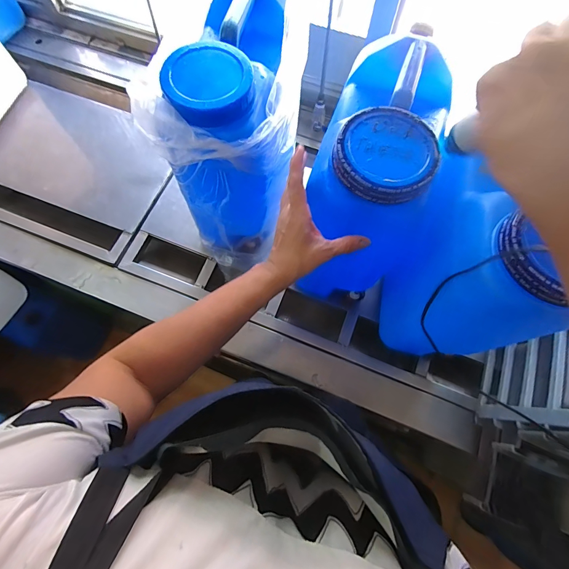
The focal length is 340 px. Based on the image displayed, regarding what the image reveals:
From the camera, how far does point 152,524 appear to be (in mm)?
180

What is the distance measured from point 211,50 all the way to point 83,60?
1.029 m

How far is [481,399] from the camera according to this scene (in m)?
0.707

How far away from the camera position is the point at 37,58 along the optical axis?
42.81 inches

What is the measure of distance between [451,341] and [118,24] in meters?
1.484

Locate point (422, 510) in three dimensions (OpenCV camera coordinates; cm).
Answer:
(10.5, 17.1, 26.6)

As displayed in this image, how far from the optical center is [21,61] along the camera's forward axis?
105.8cm

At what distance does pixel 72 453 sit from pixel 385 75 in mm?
569

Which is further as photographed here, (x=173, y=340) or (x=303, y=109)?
(x=303, y=109)

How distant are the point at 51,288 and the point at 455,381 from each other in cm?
111.5

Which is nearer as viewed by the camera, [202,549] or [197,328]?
[202,549]

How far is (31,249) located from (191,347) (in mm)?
708

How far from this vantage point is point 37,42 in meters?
1.086

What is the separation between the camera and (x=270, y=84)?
1.579ft

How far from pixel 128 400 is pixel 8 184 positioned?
88.8cm

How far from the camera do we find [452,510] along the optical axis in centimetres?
118.2

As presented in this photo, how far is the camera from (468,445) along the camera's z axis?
0.705 meters

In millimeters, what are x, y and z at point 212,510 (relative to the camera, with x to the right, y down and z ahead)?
(-42, 129, 199)

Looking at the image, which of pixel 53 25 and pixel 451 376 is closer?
pixel 451 376

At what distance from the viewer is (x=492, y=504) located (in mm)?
616

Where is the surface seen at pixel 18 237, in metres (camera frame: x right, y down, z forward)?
(-0.651, -0.118, 0.824)

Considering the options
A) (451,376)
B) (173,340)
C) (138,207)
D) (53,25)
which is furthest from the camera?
(53,25)

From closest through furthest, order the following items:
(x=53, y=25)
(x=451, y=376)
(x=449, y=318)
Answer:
(x=449, y=318) < (x=451, y=376) < (x=53, y=25)
